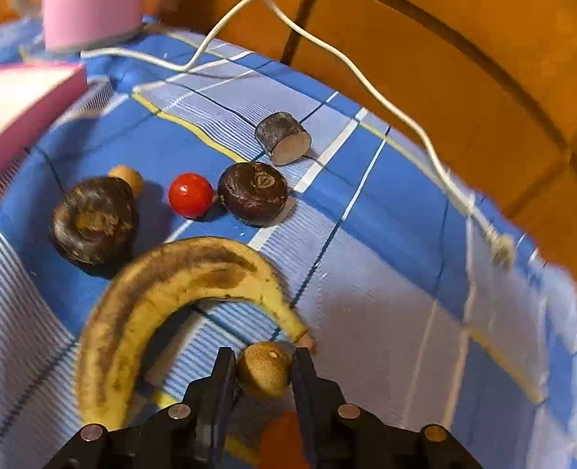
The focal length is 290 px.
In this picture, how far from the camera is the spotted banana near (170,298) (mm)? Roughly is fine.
113 mm.

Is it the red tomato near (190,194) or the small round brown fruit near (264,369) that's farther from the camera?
The red tomato.

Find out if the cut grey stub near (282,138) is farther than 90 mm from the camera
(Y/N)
Y.

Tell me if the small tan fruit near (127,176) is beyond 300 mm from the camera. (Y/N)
N.

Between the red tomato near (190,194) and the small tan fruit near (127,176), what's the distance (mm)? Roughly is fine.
38 mm.

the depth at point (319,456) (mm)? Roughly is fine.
57 mm.

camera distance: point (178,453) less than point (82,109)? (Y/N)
Y.

